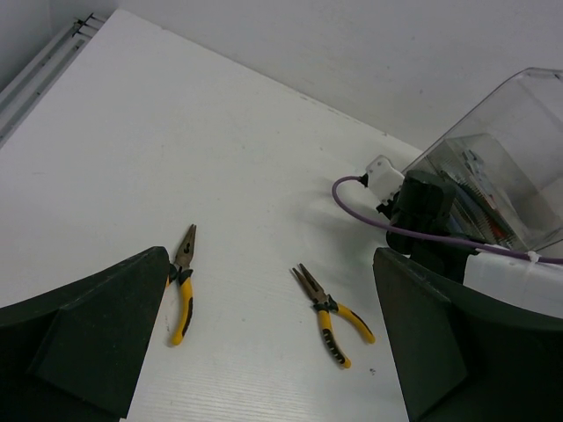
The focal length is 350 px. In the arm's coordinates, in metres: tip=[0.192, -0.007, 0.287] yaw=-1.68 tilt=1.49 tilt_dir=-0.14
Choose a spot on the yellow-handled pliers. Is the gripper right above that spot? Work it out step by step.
Yellow-handled pliers: at (323, 303)
Going straight down, the gripper lands at: (165, 370)
Error right in the picture: about 0.205 m
Error up in the picture: about 0.106 m
Picture right, in the arm's axes = (cos(yaw), sin(yaw)) = (cos(-1.68), sin(-1.68)) = (-0.109, -0.994)
Picture up, in the arm's axes = (-sin(yaw), cos(yaw)) = (0.994, -0.109)
Move = error right * picture right + error up * picture up = 0.205 * (-0.109, -0.994) + 0.106 * (0.994, -0.109) = (0.083, -0.215) m
Target = tip + move = (0.192, -0.007) + (0.083, -0.215) = (0.275, -0.222) m
Length of the move = sqrt(0.083^2 + (-0.215)^2) = 0.230 m
Lined up (within 0.02 m)? 0.230 >= 0.02, so no
